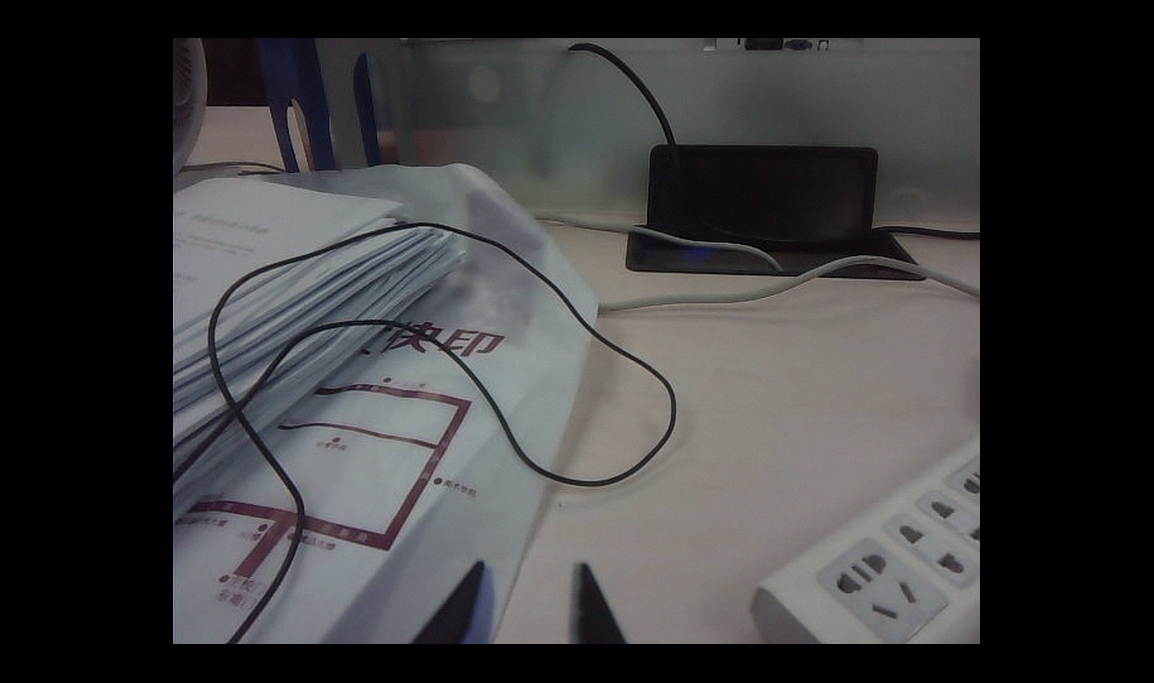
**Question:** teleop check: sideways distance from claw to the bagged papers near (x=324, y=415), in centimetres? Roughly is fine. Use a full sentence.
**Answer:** The lateral shift required before the jaws line up with the bagged papers near (x=324, y=415) is 13cm left.

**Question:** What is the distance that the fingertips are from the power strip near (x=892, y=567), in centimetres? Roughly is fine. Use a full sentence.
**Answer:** Right now, the power strip near (x=892, y=567) is 18cm from the gripper tips.

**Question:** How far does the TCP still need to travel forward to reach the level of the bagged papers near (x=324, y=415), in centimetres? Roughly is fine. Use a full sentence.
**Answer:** Projected onto the approach axis, the distance from the fingertips to the bagged papers near (x=324, y=415) comes to 18cm.

